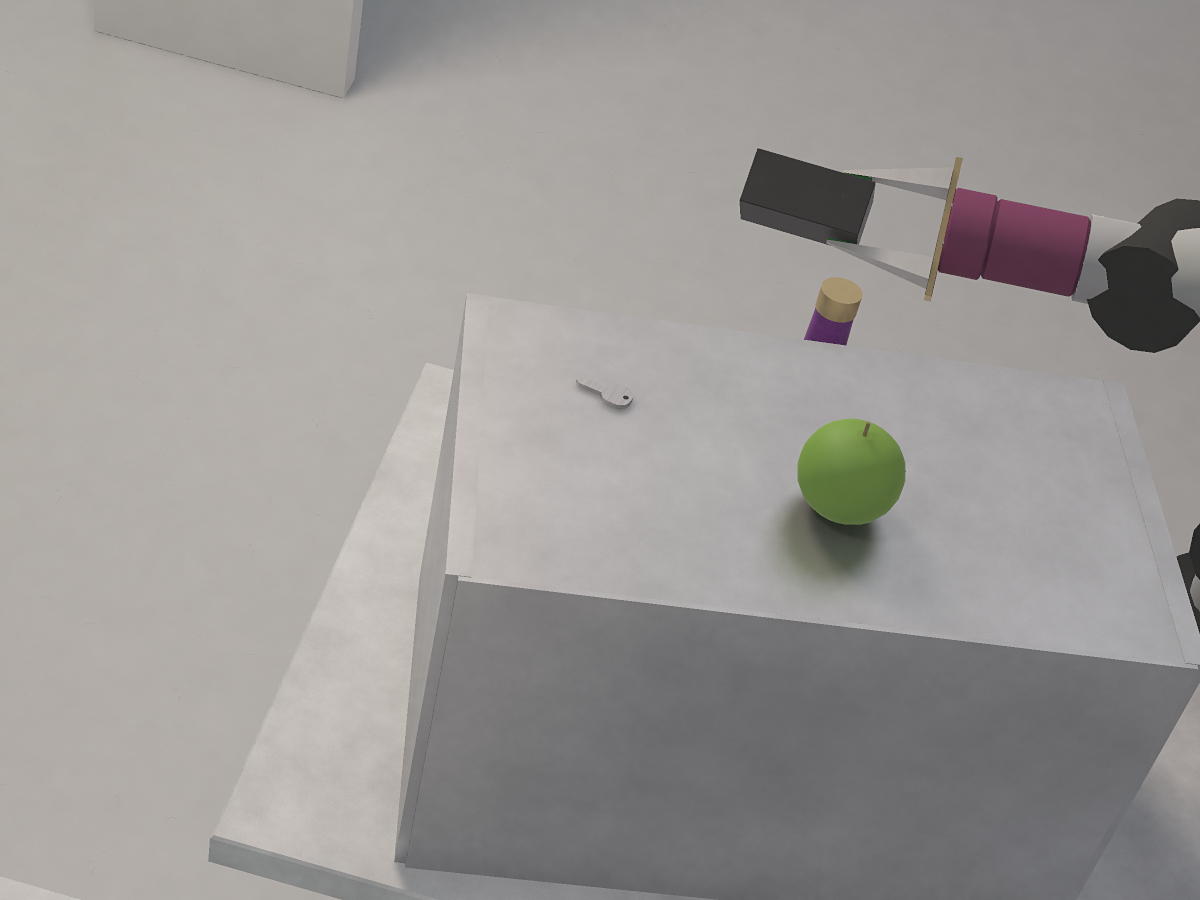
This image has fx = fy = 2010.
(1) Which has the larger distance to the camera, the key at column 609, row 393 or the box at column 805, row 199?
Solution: the box
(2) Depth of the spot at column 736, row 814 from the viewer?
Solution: 1.32 m
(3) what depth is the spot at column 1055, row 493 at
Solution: 1.33 m
